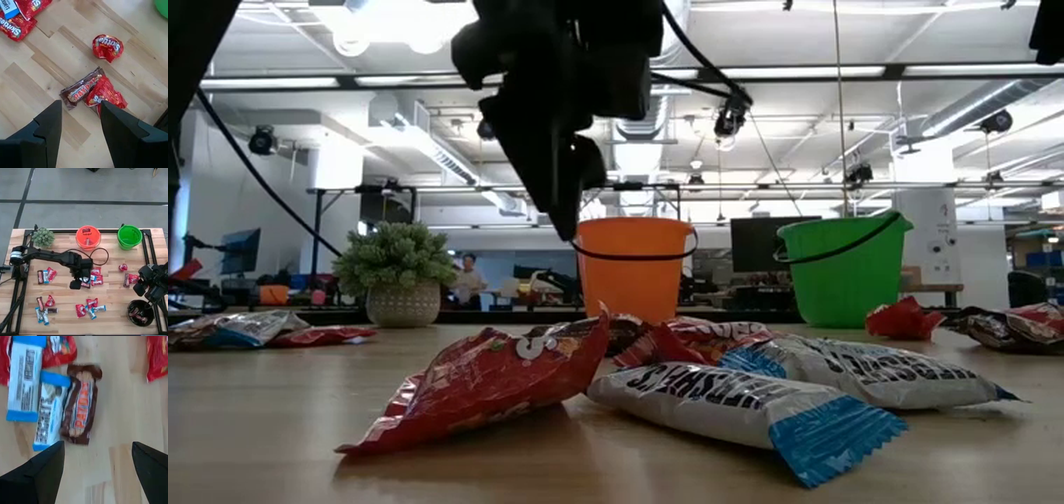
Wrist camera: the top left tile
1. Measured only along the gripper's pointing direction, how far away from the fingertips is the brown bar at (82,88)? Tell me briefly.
17.2 cm forward.
